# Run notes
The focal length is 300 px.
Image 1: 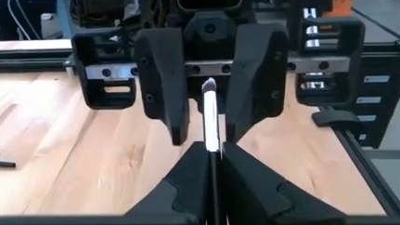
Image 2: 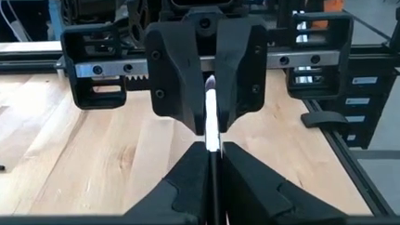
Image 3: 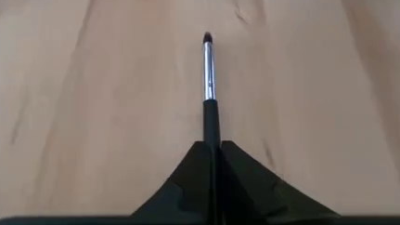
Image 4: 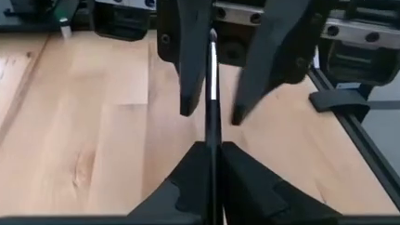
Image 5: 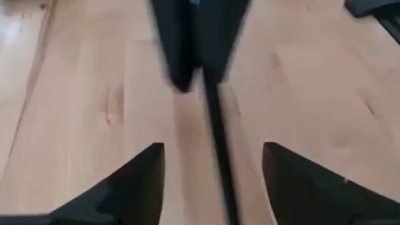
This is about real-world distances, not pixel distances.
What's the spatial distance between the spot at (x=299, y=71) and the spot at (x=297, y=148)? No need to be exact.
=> Approximately 3 in.
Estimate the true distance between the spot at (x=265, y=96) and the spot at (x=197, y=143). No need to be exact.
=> Approximately 3 in.
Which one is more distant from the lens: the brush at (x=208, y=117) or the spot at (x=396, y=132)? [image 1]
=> The spot at (x=396, y=132).
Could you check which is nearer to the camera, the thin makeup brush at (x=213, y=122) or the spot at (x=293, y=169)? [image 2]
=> The thin makeup brush at (x=213, y=122).
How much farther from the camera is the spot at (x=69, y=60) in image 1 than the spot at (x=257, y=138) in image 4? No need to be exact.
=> 10 in.
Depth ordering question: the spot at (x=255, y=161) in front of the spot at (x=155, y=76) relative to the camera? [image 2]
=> Yes.
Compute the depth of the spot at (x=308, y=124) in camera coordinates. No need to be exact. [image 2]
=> Approximately 16 in.
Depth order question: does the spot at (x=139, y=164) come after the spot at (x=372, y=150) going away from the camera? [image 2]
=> No.
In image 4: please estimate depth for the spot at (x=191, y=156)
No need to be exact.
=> Approximately 4 in.
